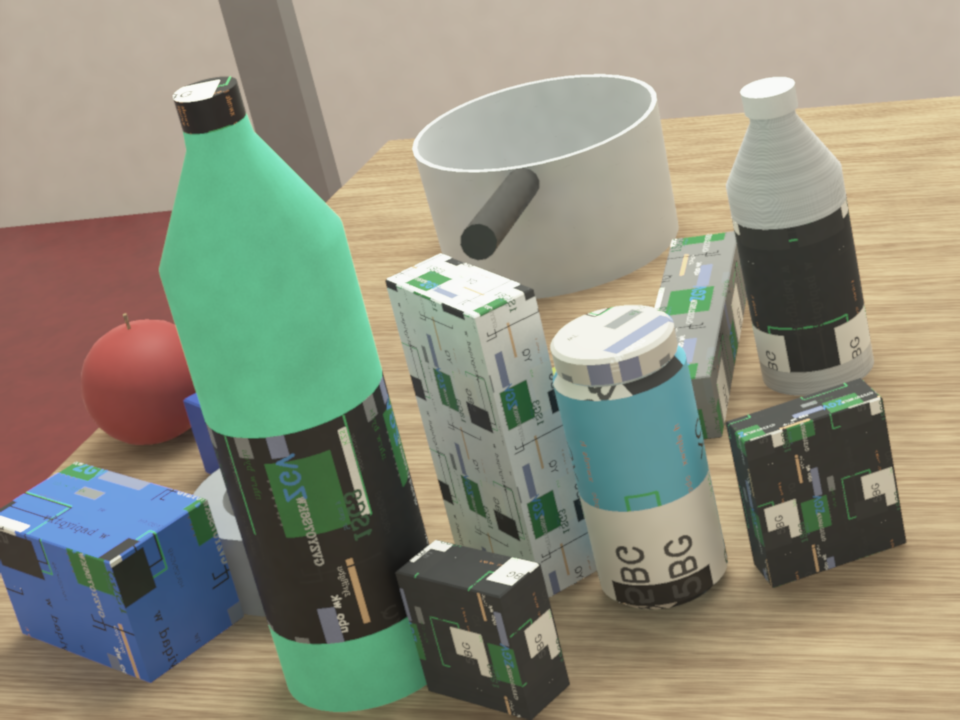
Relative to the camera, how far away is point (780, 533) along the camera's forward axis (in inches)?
43.71

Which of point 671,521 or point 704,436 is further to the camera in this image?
point 704,436

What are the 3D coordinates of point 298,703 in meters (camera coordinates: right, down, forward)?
(-0.090, 0.171, 1.125)

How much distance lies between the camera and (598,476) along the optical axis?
1097 millimetres

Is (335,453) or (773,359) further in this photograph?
(773,359)

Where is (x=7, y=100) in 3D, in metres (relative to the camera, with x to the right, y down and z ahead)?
(-0.954, -0.524, 4.557)

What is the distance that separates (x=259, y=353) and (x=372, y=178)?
0.783 metres

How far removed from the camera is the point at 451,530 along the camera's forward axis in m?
1.222

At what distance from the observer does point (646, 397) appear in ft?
3.520

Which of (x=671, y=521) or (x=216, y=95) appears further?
(x=671, y=521)

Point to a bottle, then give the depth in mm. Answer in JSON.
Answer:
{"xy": [796, 248], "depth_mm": 1257}

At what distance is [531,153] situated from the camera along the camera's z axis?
5.359ft

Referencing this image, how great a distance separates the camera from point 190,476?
1.384 meters

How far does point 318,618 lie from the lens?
1.085 metres

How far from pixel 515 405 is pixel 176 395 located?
34.9cm

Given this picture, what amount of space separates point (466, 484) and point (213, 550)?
139 mm

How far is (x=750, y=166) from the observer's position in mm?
1255

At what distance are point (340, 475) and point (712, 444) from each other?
11.46 inches
